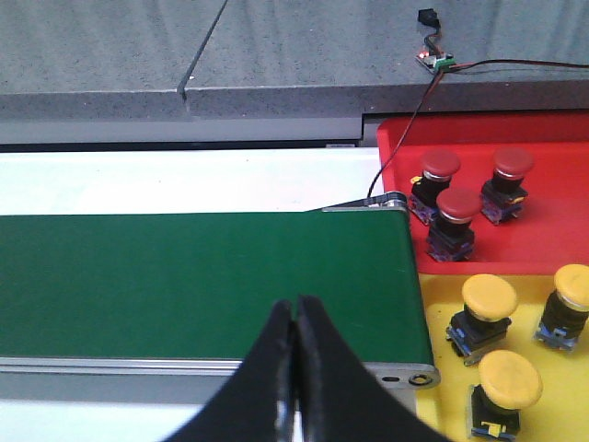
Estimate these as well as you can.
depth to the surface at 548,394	14 inches
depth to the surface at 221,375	13 inches
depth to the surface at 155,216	17 inches
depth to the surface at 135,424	14 inches
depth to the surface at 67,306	14 inches
